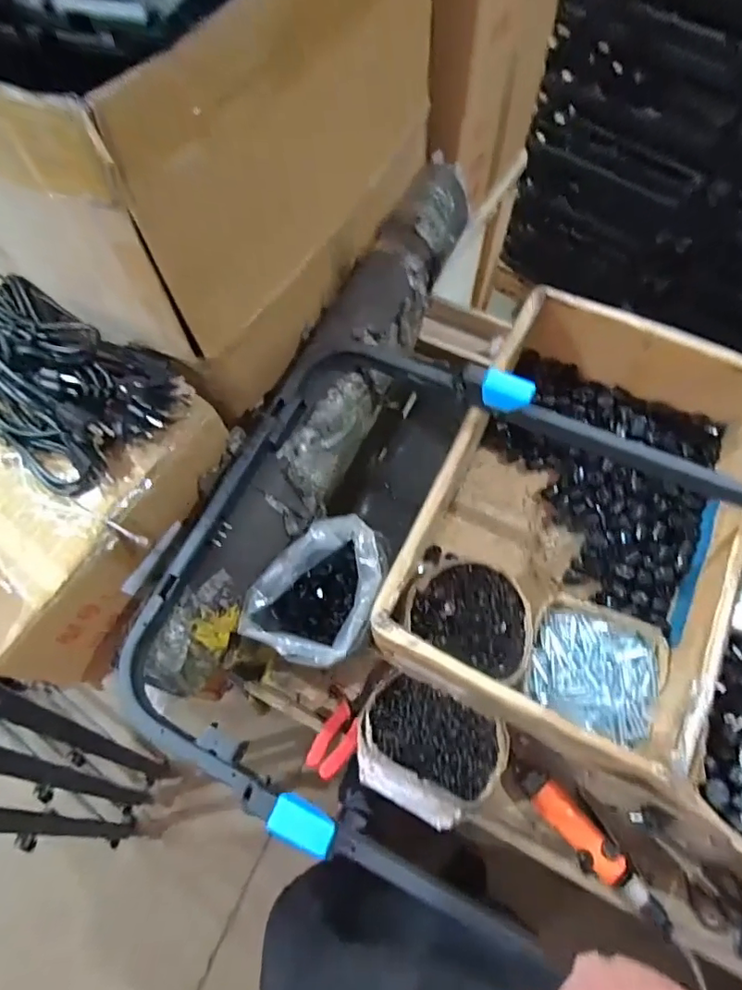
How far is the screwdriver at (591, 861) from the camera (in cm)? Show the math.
Opposite edges: (526, 775), (671, 938)
True size across the view ≈ 26.0 cm
Size in pixels = √((671 − 526)² + (938 − 775)²) = 218 px
Focal length ≈ 530 px
Distance from the camera = focal length × true size ÷ size in pixels = 530 × 26.0 ÷ 218 = 63.2 cm
